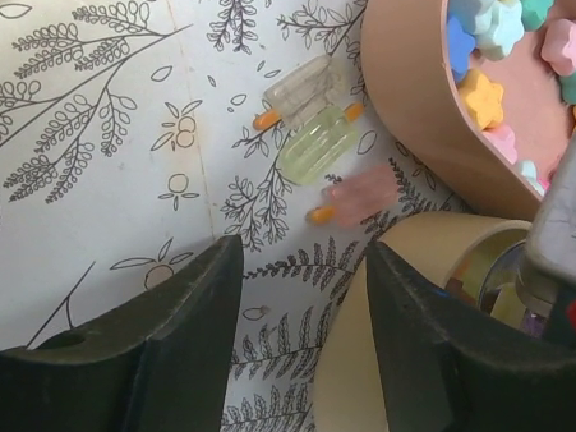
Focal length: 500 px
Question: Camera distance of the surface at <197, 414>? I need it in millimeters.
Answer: 97

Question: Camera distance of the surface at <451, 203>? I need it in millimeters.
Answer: 199

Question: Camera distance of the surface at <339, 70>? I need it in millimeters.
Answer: 162

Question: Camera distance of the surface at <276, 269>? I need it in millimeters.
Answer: 163

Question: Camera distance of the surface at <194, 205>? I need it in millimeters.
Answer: 146

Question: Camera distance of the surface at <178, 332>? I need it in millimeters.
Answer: 82

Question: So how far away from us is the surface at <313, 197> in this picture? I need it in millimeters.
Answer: 166

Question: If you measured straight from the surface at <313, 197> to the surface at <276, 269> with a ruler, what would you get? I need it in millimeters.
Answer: 26

